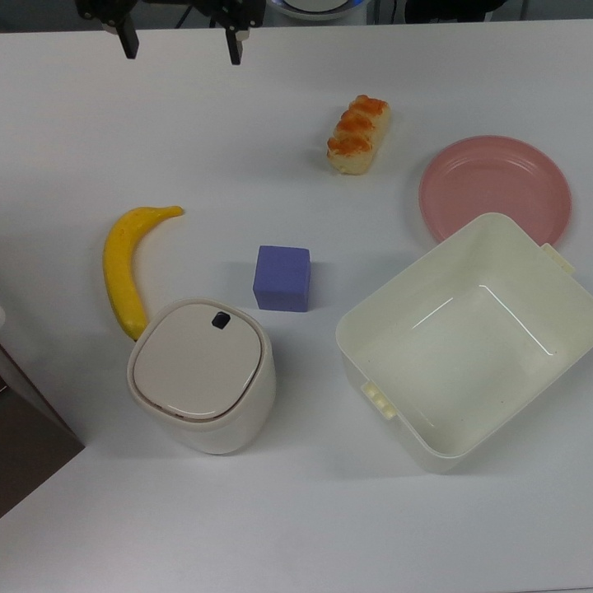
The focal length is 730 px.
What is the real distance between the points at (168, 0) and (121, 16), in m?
0.046
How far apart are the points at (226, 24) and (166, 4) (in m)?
0.049
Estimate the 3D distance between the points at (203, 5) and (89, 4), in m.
0.095
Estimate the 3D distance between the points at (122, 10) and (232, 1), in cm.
8.8
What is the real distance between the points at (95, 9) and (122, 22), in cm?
2.3
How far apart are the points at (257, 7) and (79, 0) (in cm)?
14.3
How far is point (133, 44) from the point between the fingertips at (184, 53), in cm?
4.4
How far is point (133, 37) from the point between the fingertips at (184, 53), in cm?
4.5
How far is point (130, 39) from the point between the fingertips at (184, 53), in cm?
4.6
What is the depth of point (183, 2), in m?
0.590
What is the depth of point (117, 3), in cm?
58.7
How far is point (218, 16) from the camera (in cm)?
59.9
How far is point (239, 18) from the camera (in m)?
0.607
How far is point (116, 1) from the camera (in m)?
0.587
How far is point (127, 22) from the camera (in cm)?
62.8
